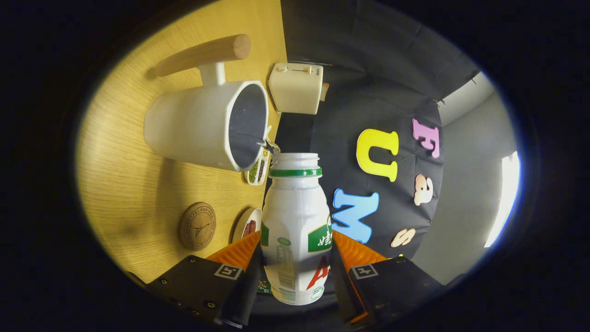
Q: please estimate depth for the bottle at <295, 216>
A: About 4 in.
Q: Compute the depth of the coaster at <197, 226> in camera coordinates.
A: About 7 in.
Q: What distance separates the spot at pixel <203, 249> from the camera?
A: About 7 in.
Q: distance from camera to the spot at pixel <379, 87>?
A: 26 in or so.
